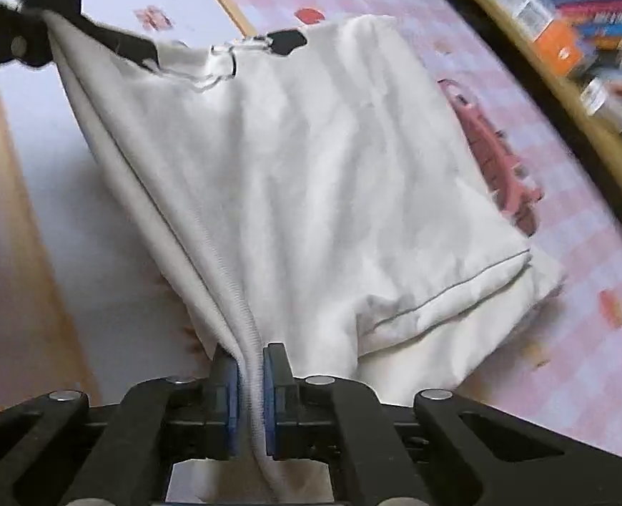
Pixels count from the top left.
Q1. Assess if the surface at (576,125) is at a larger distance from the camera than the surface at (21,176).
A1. Yes

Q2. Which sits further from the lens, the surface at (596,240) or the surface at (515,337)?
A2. The surface at (596,240)

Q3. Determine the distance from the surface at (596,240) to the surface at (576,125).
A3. 15.9 cm

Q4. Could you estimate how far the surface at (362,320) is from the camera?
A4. 22.5 cm

